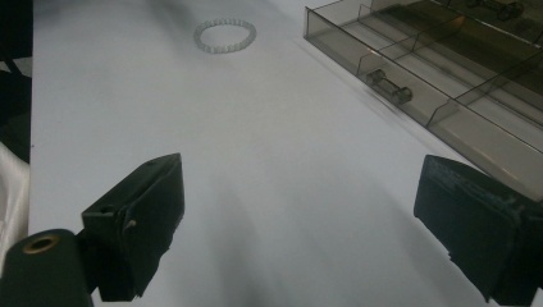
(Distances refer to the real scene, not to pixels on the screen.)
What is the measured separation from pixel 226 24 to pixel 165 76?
101mm

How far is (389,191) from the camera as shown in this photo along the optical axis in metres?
0.161

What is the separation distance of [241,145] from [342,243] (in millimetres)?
89

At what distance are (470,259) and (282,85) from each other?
0.181 meters

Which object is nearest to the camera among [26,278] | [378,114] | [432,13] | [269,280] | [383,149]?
[26,278]

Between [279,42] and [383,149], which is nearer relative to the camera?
[383,149]

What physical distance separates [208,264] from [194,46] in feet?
0.691

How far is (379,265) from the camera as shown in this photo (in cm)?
13.5

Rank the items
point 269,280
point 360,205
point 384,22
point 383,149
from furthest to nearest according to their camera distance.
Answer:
point 384,22 → point 383,149 → point 360,205 → point 269,280

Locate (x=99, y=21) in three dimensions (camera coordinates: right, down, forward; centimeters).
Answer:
(-19.2, -14.8, 30.9)

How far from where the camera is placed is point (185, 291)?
12.9cm

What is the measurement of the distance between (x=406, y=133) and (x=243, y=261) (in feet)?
0.449

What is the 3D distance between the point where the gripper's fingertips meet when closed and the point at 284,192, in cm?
5.3

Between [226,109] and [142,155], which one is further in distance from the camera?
[226,109]

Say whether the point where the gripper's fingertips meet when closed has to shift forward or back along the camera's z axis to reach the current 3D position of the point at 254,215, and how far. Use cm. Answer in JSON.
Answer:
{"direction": "forward", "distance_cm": 4.1}

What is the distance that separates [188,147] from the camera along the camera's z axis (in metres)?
0.186

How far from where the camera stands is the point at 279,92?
22.2 centimetres

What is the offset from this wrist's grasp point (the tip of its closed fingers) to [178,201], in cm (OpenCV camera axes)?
(-3.6, 0.8, -3.0)

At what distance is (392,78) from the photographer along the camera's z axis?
0.651 ft

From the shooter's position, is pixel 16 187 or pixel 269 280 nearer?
pixel 269 280

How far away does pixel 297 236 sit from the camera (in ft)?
0.476

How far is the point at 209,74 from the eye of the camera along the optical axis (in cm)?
23.9

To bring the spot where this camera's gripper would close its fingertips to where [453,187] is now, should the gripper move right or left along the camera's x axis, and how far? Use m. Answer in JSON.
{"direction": "right", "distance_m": 0.041}

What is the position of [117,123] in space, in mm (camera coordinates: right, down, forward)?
(-112, -22, 203)

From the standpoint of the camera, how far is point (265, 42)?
0.271 meters

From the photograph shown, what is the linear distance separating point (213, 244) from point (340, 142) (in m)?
0.103

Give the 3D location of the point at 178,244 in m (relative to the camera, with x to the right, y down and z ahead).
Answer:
(-0.048, 0.048, 0.144)
